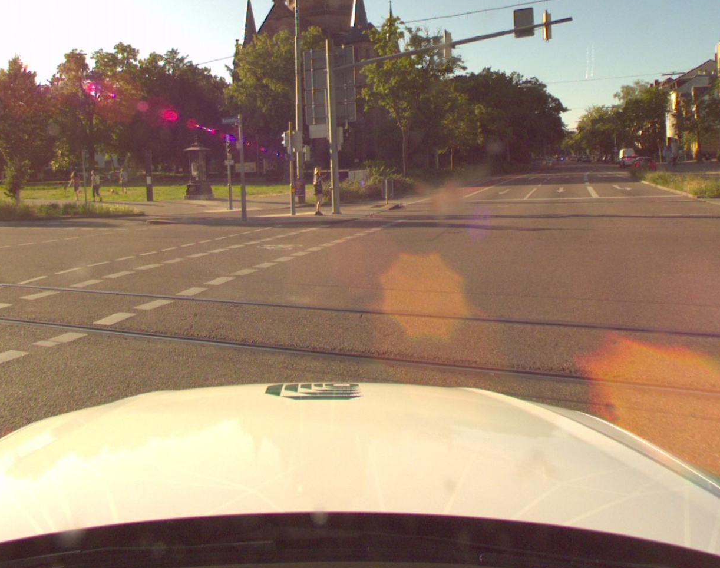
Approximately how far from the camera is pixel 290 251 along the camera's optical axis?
36.3 feet

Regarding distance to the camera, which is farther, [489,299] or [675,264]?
[675,264]

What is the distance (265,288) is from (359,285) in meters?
1.24

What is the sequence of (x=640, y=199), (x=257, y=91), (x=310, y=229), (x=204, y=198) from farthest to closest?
(x=257, y=91), (x=204, y=198), (x=640, y=199), (x=310, y=229)

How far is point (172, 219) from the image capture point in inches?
841

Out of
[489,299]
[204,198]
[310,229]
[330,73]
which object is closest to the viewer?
[489,299]

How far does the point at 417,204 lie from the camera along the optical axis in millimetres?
25573

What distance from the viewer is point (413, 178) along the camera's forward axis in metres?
43.6

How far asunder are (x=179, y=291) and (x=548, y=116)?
79368 mm

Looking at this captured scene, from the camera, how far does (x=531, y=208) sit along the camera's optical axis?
802 inches

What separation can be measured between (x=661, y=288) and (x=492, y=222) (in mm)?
8977

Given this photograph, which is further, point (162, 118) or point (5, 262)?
point (162, 118)

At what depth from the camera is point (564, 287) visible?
745 centimetres

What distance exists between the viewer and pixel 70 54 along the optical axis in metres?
61.2

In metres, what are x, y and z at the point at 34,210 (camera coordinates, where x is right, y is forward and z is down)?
(-15.93, 26.26, -3.41)

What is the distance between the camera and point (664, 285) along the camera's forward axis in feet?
24.7

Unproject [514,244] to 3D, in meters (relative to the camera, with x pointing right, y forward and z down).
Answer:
(2.88, 11.37, -0.80)

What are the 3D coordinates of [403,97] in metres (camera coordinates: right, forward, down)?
(3.34, 43.95, -14.53)

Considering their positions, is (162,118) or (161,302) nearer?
(161,302)

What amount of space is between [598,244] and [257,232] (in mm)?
8035

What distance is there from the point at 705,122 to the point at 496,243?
81405 millimetres

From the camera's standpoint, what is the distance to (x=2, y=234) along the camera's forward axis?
15.7 m

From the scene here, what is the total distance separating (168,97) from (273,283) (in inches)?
2329
